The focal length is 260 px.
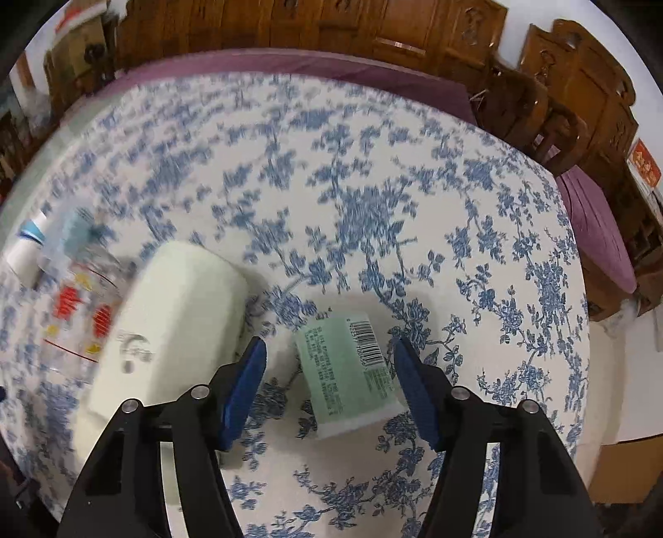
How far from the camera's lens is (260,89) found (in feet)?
1.051

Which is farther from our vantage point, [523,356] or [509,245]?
[509,245]

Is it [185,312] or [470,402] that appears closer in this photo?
[470,402]

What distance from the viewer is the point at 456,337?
182mm

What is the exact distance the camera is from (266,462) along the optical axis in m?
0.136

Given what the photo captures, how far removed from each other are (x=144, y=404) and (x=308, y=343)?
3.53 inches

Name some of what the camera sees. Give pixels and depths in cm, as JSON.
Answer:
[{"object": "green packet", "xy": [352, 373], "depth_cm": 12.0}, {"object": "tumbler", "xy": [174, 331], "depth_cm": 10.0}]

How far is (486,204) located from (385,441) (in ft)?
0.870

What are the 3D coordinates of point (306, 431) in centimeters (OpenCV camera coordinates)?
(-1.6, 10.2, 14.9)

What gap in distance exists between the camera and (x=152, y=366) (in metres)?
0.088

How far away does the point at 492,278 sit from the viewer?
0.680 feet

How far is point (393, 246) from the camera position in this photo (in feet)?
0.694

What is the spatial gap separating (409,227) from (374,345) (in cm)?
13.2

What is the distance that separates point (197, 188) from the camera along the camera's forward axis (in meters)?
0.224

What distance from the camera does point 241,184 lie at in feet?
0.750

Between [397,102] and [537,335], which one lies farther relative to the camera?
[397,102]

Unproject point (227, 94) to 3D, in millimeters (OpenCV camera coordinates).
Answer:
(-168, -302, 313)

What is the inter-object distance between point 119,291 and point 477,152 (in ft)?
1.507
